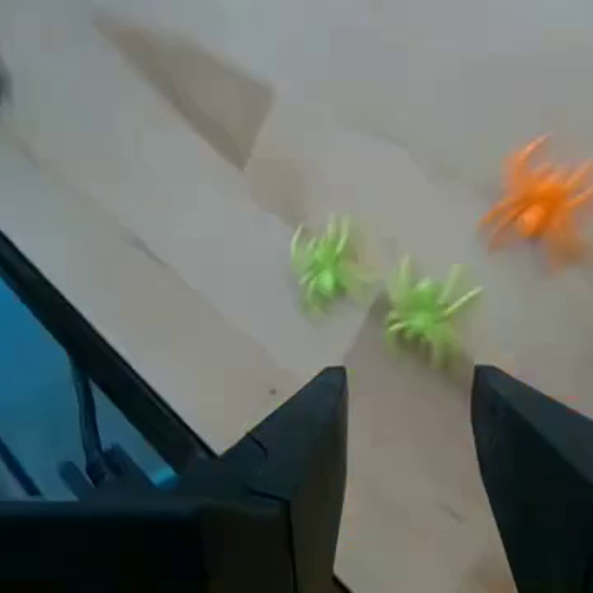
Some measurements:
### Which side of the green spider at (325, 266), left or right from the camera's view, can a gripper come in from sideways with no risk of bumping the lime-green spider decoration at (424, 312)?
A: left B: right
A: left

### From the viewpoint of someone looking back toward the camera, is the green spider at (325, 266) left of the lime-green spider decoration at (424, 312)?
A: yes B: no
B: no

